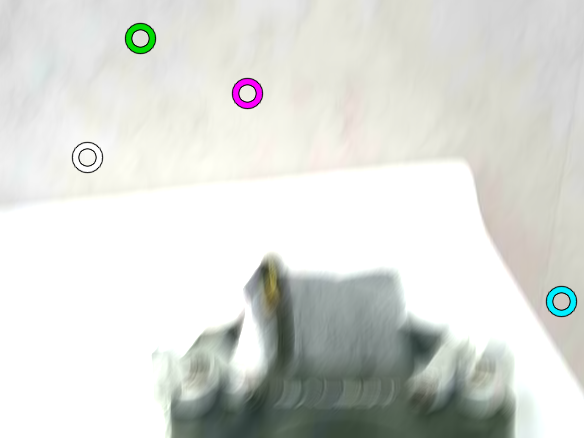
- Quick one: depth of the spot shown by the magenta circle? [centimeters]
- 29.6 cm
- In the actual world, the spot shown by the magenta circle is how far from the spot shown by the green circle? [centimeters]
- 7.7 cm
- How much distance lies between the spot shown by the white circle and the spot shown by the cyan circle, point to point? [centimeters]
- 41.3 cm
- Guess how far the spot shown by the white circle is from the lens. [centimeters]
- 32.3 cm
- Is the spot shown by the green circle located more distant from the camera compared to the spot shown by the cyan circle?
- no
